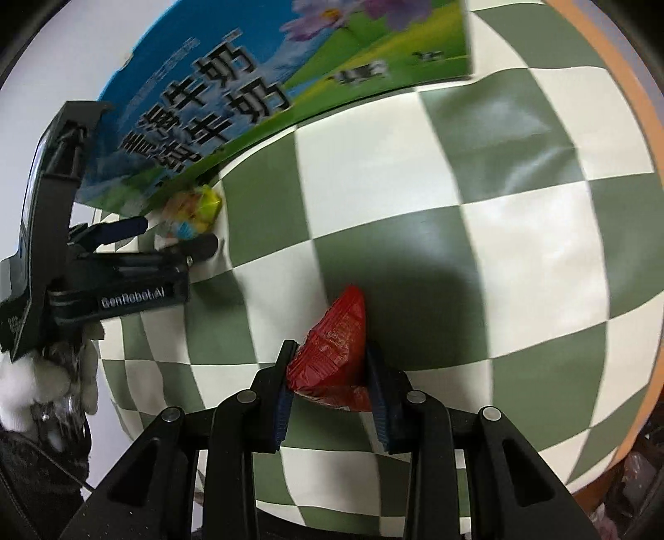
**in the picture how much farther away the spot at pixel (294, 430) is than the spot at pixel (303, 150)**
2.2 centimetres

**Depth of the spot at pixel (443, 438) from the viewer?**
5.3 centimetres

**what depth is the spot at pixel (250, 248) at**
16.3 centimetres

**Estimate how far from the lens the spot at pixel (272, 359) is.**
16.7 centimetres

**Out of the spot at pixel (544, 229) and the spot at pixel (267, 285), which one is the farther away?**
The spot at pixel (267, 285)

